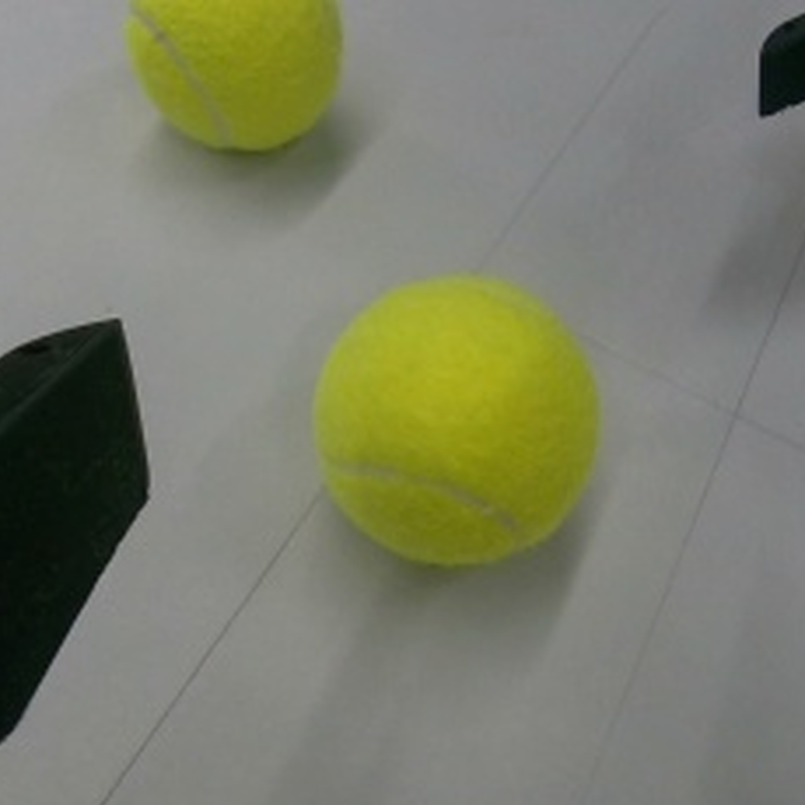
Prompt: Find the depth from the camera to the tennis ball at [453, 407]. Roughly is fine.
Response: About 15 centimeters.

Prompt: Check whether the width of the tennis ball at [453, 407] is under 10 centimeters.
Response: Yes.

